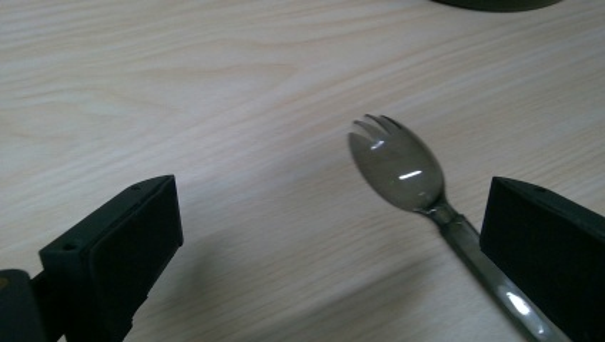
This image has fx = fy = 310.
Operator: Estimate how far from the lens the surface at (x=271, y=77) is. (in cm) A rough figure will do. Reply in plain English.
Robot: The photo places the surface at (x=271, y=77) at a depth of 14 cm.
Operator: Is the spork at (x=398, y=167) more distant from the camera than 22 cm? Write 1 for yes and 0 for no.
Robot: 0
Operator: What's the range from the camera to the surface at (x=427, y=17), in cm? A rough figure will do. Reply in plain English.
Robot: Measured from the camera, the surface at (x=427, y=17) is 17 cm away.
